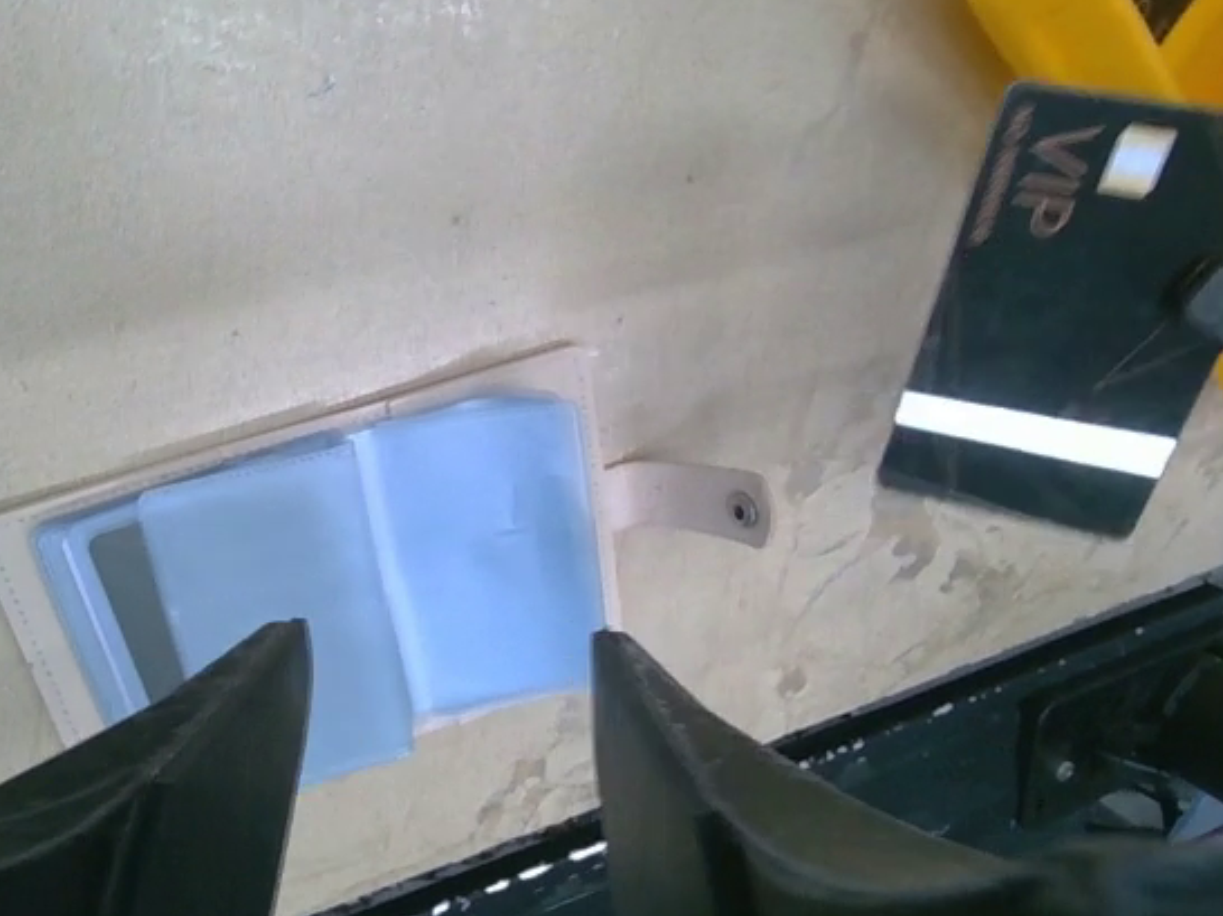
**Depth of the dark card at column 1134, row 189 from the viewer? Tell me briefly.**
Maybe 0.172 metres.

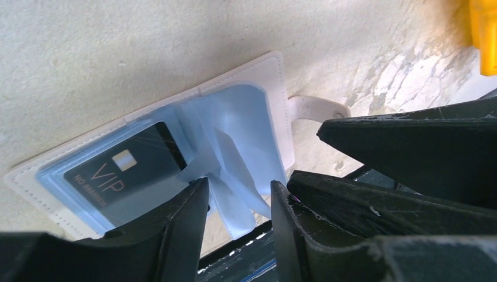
**Depth of the dark card from the viewer? Tell me briefly.**
Maybe 0.141 metres.

